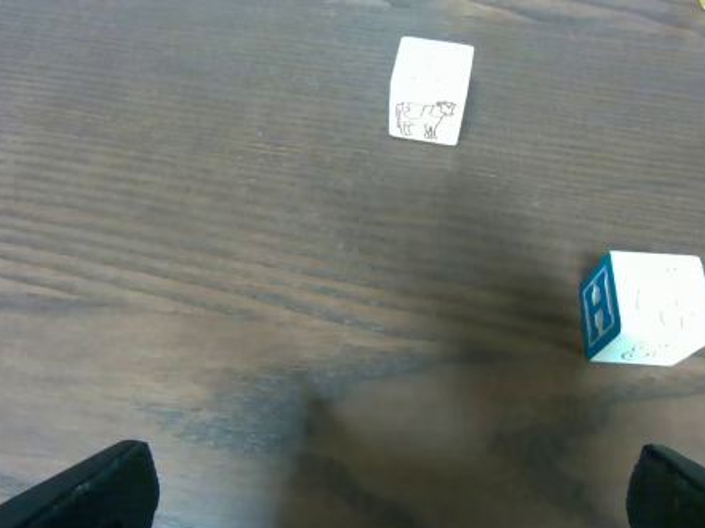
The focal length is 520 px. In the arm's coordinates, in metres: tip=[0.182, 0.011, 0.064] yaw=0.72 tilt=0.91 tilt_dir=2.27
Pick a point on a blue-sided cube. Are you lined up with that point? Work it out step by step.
Blue-sided cube: at (598, 297)
Where the gripper would land, going straight down: (377, 502)
Error right in the image ≈ 0.075 m
Error up in the image ≈ 0.064 m
Image right, in the arm's axes = (cos(yaw), sin(yaw)) = (cos(0.72), sin(0.72)) = (0.752, 0.659)
Image up, in the arm's axes = (-sin(yaw), cos(yaw)) = (-0.659, 0.752)
Move = error right × image right + error up × image up = 0.075 × (0.752, 0.659) + 0.064 × (-0.659, 0.752) = (0.014, 0.098) m
Goal = tip + move = (0.182, 0.011) + (0.014, 0.098) = (0.196, 0.109) m
Length of the move = √(0.014² + 0.098²) = 0.099 m
Lined up (within 0.02 m)? 0.099 ≥ 0.02, so no
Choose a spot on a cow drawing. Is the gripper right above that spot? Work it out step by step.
Cow drawing: at (413, 114)
Where the gripper would land, going straight down: (377, 502)
Error right in the image ≈ 0.012 m
Error up in the image ≈ 0.147 m
Image right, in the arm's axes = (cos(yaw), sin(yaw)) = (cos(0.72), sin(0.72)) = (0.752, 0.659)
Image up, in the arm's axes = (-sin(yaw), cos(yaw)) = (-0.659, 0.752)
Move = error right × image right + error up × image up = 0.012 × (0.752, 0.659) + 0.147 × (-0.659, 0.752) = (-0.088, 0.118) m
Goal = tip + move = (0.182, 0.011) + (-0.088, 0.118) = (0.094, 0.129) m
Length of the move = √((-0.088)² + 0.118²) = 0.147 m
Lined up (within 0.02 m)? 0.147 ≥ 0.02, so no
